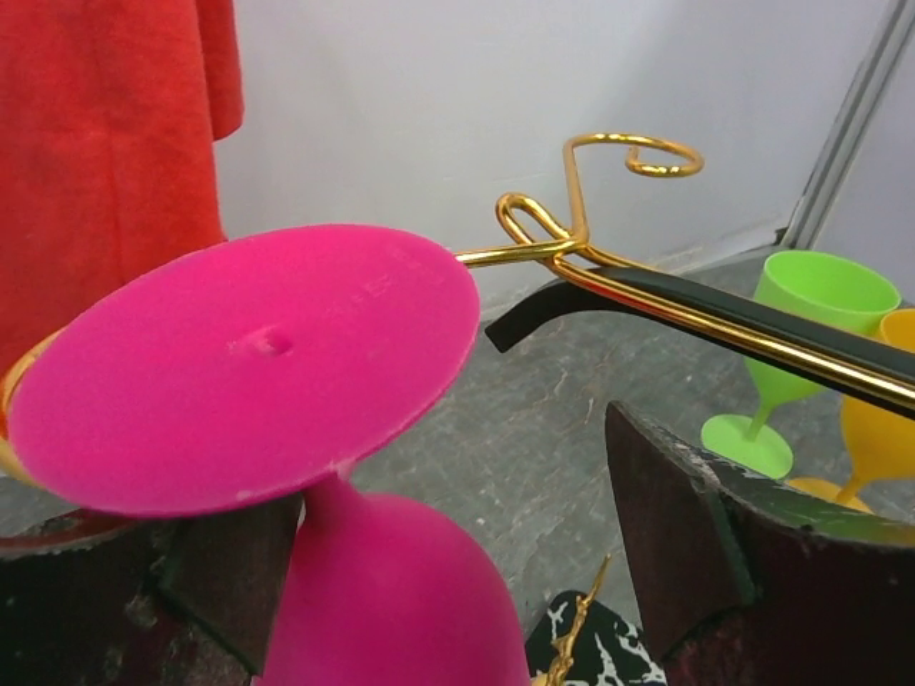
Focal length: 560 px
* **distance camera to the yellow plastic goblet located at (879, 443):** 341mm
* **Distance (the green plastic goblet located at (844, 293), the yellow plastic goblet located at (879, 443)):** 119mm
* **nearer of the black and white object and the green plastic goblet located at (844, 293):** the black and white object
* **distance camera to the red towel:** 182mm
